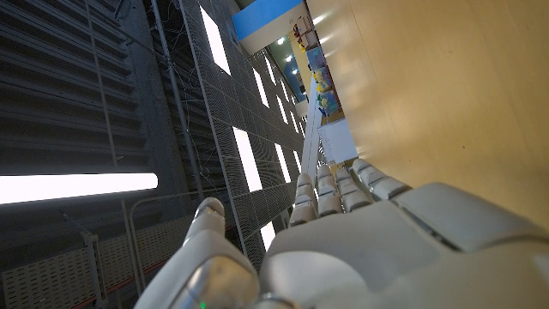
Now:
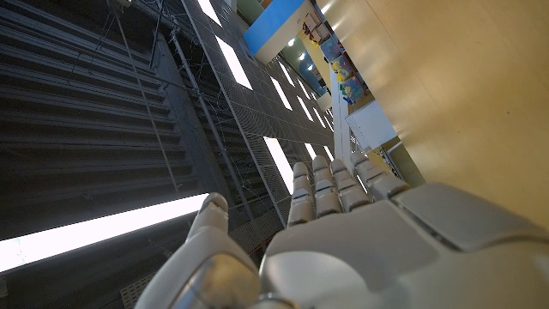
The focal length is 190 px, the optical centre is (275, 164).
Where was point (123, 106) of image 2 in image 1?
[65, 48]
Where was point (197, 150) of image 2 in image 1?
[155, 124]
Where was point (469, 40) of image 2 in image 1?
[441, 54]
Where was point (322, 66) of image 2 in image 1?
[305, 73]
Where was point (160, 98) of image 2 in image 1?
[121, 55]
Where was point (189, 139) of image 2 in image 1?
[147, 109]
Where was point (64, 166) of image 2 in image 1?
out of view
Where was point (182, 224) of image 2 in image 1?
[113, 202]
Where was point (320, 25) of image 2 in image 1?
[310, 31]
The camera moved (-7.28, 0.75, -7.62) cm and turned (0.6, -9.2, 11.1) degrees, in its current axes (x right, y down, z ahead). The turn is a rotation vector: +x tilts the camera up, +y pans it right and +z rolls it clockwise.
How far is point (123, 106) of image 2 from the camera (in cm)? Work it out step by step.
Same point in image 1: (65, 48)
Lens distortion: small, but non-square pixels can throw off triangulation
Depth ≈ 225.7 cm
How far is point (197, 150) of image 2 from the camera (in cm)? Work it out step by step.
Same point in image 1: (155, 124)
Lens distortion: small
With the camera's turn undone = (155, 124) rotated by (-0.6, 9.2, -11.1) degrees = (189, 148)
Disparity in x = 189 - 197 = -8 px, too small to triangulate
Depth ≈ 282.1 cm
